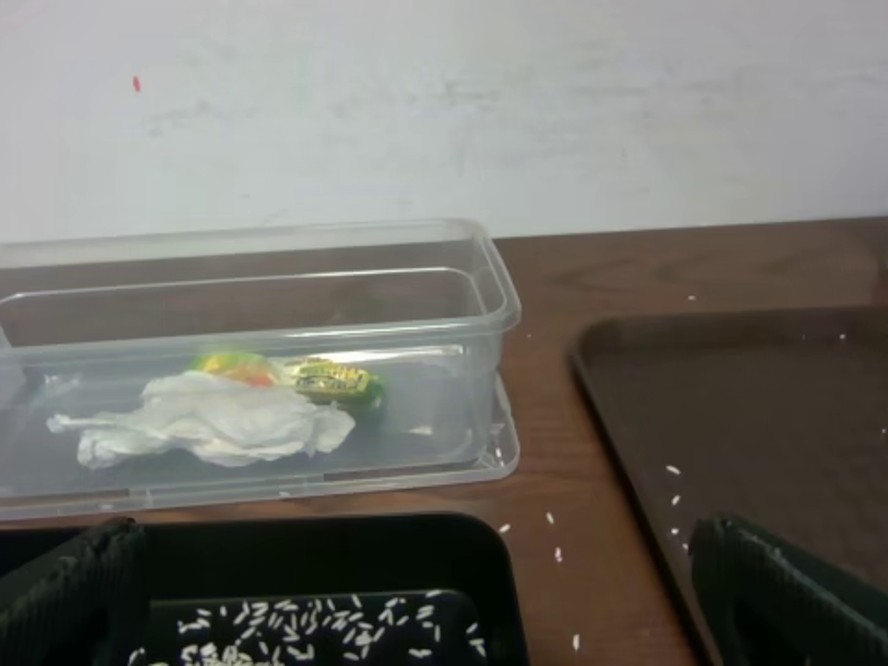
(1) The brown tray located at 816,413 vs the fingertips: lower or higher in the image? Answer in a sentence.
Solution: The brown tray located at 816,413 is higher in the image.
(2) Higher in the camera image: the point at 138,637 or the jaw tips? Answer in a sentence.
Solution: In the camera image, the jaw tips appear higher than the point at 138,637.
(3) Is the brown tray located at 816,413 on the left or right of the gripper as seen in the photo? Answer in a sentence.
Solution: To reach the brown tray located at 816,413, the hand has to go right.
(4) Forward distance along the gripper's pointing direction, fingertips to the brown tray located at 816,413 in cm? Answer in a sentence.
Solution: Measured along the approach axis, the fingertips are short of the brown tray located at 816,413 by 23.5 centimeters.
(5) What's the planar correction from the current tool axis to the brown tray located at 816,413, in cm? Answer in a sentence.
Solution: The in-plane displacement from the gripper axis to the brown tray located at 816,413 amounts to 24.5 centimeters right and 13.1 centimeters down.
